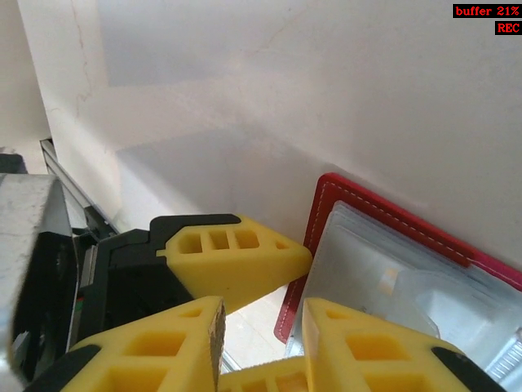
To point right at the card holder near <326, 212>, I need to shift 2.6 cm right and 0.7 cm up.
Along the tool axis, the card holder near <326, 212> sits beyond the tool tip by 4.7 cm.
